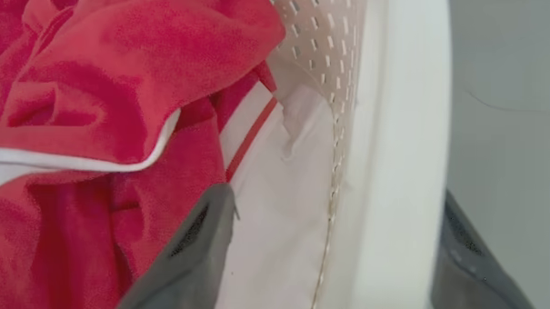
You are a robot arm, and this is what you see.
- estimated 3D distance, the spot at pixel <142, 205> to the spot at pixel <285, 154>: 60mm
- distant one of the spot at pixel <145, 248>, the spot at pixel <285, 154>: The spot at pixel <285, 154>
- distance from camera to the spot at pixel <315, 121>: 190mm
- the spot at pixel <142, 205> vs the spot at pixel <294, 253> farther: The spot at pixel <294, 253>
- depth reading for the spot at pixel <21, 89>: 146mm
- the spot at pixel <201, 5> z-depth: 147mm
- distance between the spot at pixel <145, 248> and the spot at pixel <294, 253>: 58mm
